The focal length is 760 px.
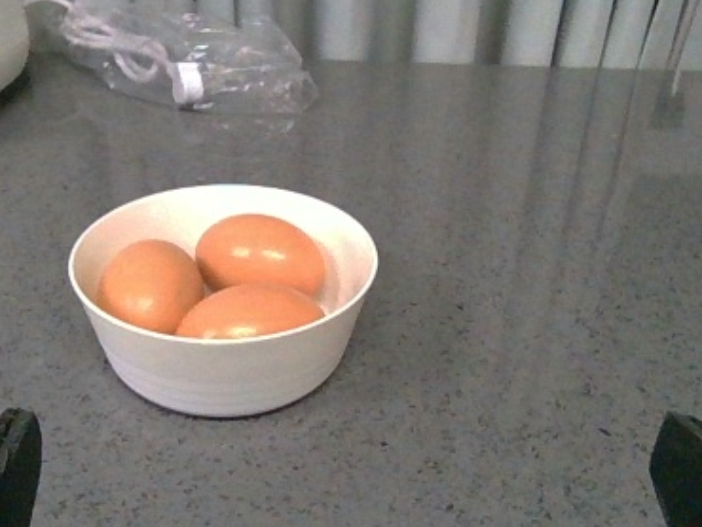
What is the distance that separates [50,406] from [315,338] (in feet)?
0.350

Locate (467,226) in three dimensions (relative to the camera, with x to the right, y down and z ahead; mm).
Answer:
(63, -20, 426)

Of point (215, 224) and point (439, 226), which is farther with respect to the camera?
point (439, 226)

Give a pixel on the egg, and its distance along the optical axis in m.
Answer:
[260,253], 0.311 m

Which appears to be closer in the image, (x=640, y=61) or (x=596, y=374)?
(x=596, y=374)

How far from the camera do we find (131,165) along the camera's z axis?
0.473 m

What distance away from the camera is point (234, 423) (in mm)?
275

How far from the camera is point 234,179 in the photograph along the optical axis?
466 mm

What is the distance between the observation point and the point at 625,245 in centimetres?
41.6

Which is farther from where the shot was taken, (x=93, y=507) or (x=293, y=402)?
(x=293, y=402)

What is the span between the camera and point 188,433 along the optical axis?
269mm

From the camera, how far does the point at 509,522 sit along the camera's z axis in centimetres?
24.7

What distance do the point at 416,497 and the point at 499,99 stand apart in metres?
0.436

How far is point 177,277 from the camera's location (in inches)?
11.23

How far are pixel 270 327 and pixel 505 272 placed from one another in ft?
0.537

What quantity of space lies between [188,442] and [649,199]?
0.328 meters

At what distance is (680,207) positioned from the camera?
1.522ft

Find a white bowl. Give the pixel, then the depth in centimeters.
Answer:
[224,370], 25.1 centimeters

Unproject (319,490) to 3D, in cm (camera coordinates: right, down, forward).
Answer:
(-1.1, 7.5, 25.1)
